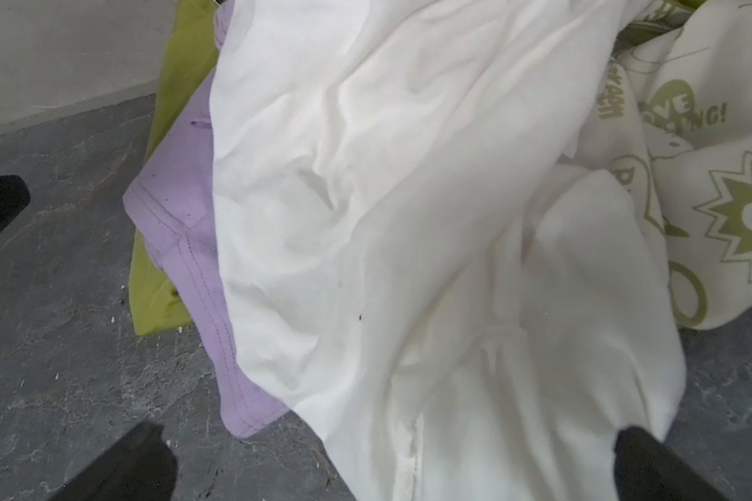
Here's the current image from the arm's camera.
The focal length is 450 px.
Question: Which half of the photo should I crop off to remove the lilac material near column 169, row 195, right or left?
Answer: Left

Question: If a right-to-left scan line sweeps across the photo, does it pass the gripper before or after the lilac material?
Answer: Before

